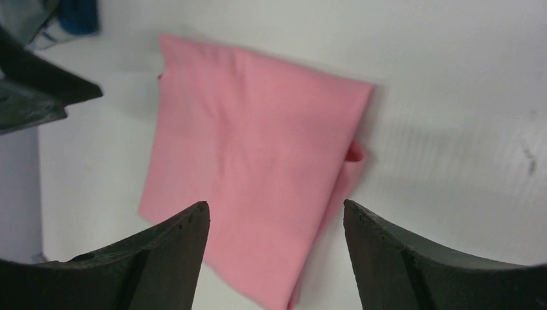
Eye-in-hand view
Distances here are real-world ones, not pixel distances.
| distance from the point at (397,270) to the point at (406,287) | 0.6 centimetres |
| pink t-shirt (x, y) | (251,161) |
